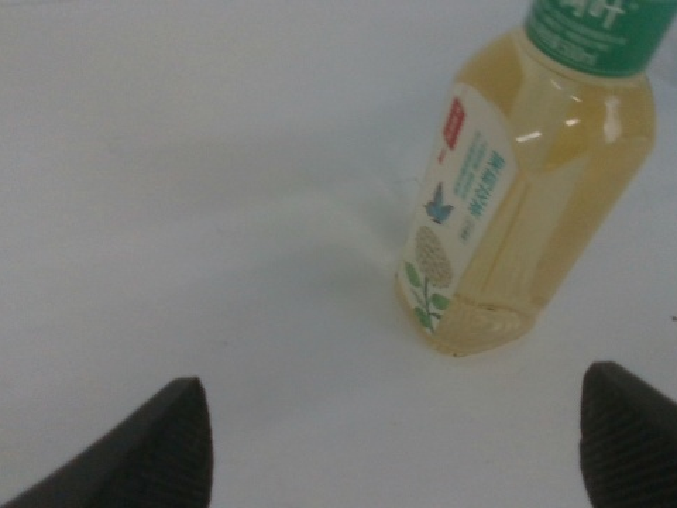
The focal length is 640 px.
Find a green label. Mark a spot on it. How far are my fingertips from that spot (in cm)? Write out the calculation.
Where the fingertips would meet: pixel (409, 410), depth: about 11.9 cm
Green label: pixel (598, 35), depth: about 18.4 cm
Ahead = object depth - fingertip depth = 18.4 - 11.9 = 6.5 cm
Right of the fingertips: about 5.7 cm
Down from the fingertips: about -9.2 cm
Total distance = sqrt(ahead^2 + right^2 + down^2) = sqrt(6.5^2 + 5.7^2 + (-9.2)^2) = 12.6 cm
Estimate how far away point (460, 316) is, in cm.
27.2
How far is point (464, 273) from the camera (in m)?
0.254
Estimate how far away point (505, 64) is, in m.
0.205
